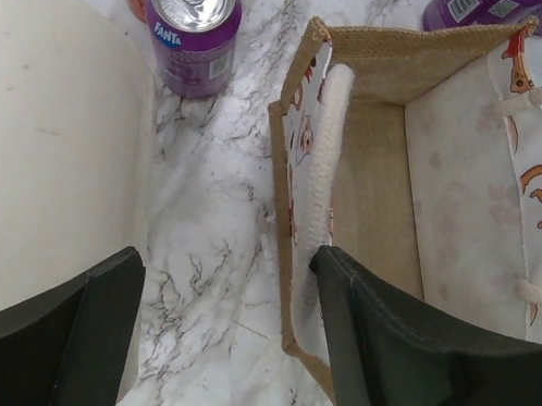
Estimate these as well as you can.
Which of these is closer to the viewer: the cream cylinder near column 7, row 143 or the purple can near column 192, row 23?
The cream cylinder

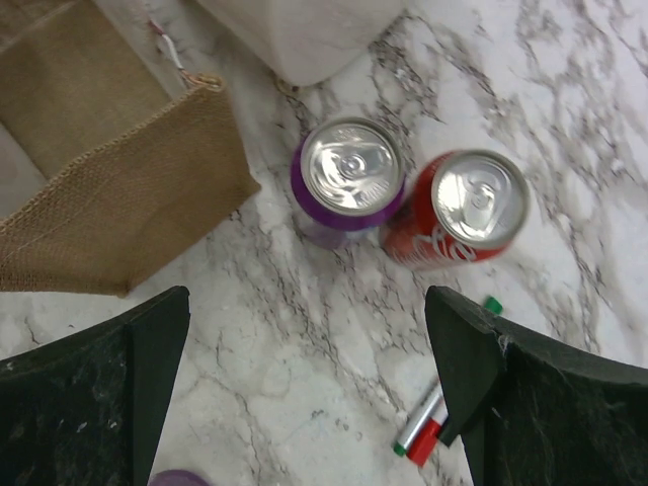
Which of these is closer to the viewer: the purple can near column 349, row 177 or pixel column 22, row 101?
The purple can near column 349, row 177

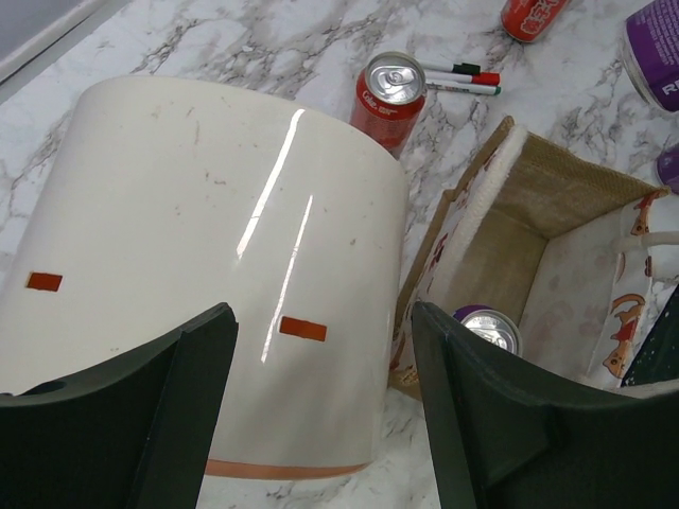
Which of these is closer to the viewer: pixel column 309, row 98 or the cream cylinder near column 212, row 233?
The cream cylinder near column 212, row 233

